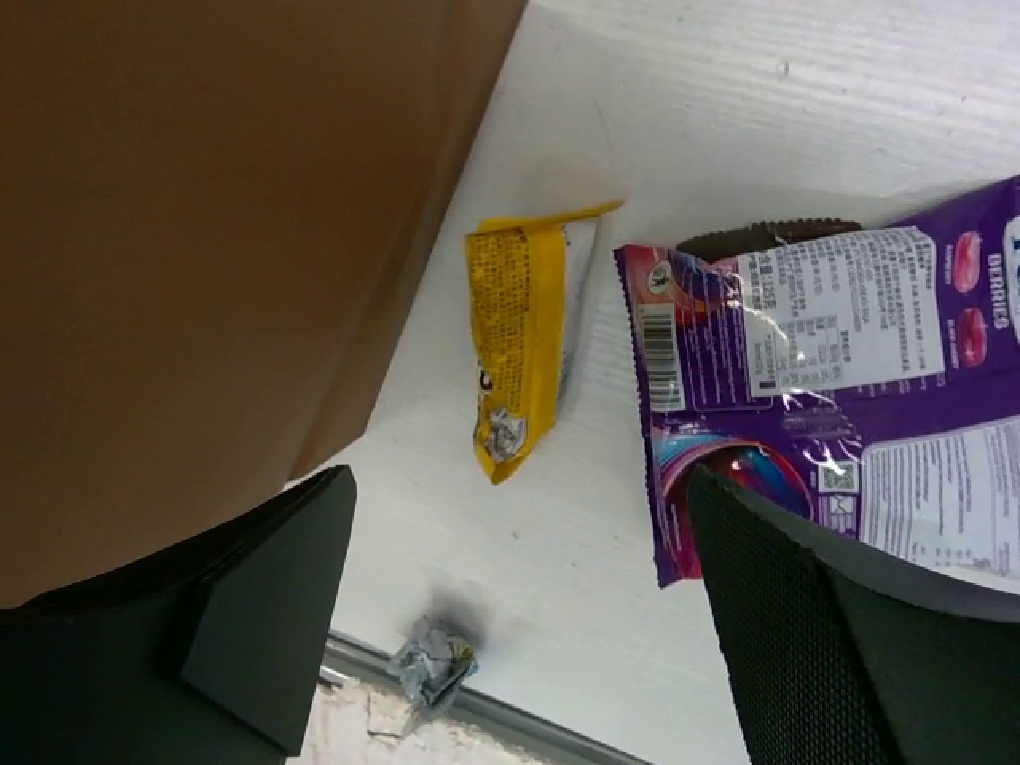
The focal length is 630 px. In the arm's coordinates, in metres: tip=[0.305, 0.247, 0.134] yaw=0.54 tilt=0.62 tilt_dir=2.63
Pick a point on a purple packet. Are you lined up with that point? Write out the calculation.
Purple packet: at (837, 373)
Where the gripper would land if lowered vertically: (619, 342)
Offset right in the picture ≈ 0.076 m
Offset up in the picture ≈ 0.008 m (measured parallel to the ground, though from here the point appears below the landing spot)
Picture right, in the arm's axes = (cos(yaw), sin(yaw)) = (cos(0.54), sin(0.54)) = (0.858, 0.514)
Picture up, in the arm's axes = (-sin(yaw), cos(yaw)) = (-0.514, 0.858)
Move = offset right · picture right + offset up · picture up = 0.076 · (0.858, 0.514) + 0.008 · (-0.514, 0.858) = (0.061, 0.046) m
Target = tip + move = (0.305, 0.247) + (0.061, 0.046) = (0.366, 0.293) m
Distance to move = √(0.061² + 0.046²) = 0.076 m
Lined up (within 0.02 m)? 0.076 ≥ 0.02, so no
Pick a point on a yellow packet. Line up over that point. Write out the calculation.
Yellow packet: at (529, 263)
Where the gripper would land if lowered vertically: (619, 342)
Offset right in the picture ≈ -0.024 m
Offset up in the picture ≈ 0.035 m
Picture right, in the arm's axes = (cos(yaw), sin(yaw)) = (cos(0.54), sin(0.54)) = (0.858, 0.514)
Picture up, in the arm's axes = (-sin(yaw), cos(yaw)) = (-0.514, 0.858)
Move = offset right · picture right + offset up · picture up = -0.024 · (0.858, 0.514) + 0.035 · (-0.514, 0.858) = (-0.039, 0.018) m
Target = tip + move = (0.305, 0.247) + (-0.039, 0.018) = (0.266, 0.265) m
Distance to move = √((-0.039)² + 0.018²) = 0.043 m
Lined up to begin with (within 0.02 m)? 0.043 ≥ 0.02, so no
